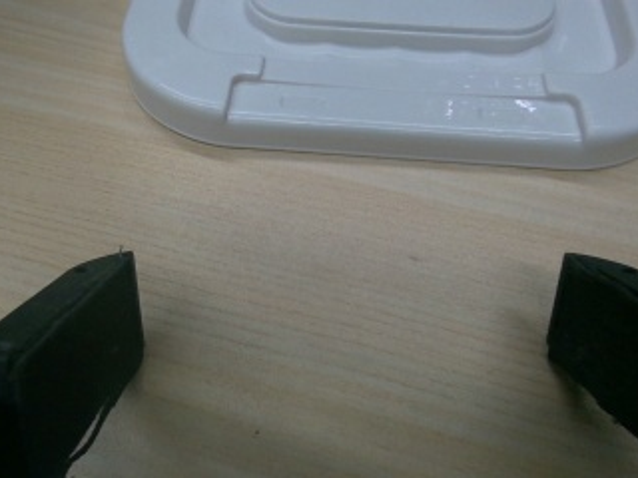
Which lies at the greater depth: the spot at (489, 313) or the spot at (341, 84)?
1. the spot at (341, 84)
2. the spot at (489, 313)
1
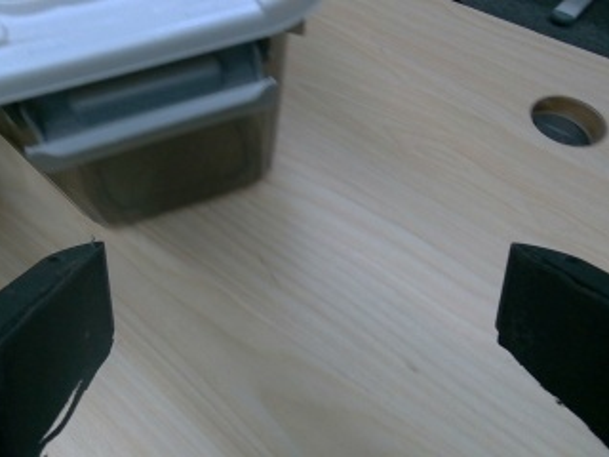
Which lies at the greater depth: the spot at (223, 265) or the spot at (370, 21)?
1. the spot at (223, 265)
2. the spot at (370, 21)
2
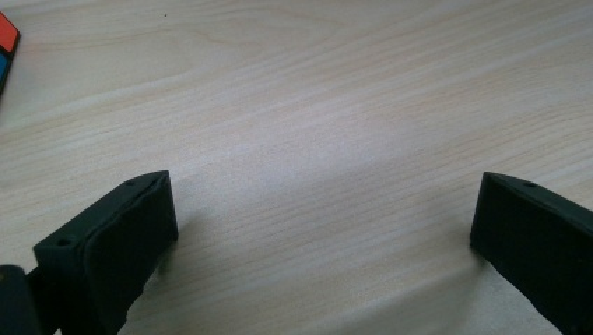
Which lies at the greater depth: the spot at (293, 53) or the spot at (407, 253)?
1. the spot at (407, 253)
2. the spot at (293, 53)
2
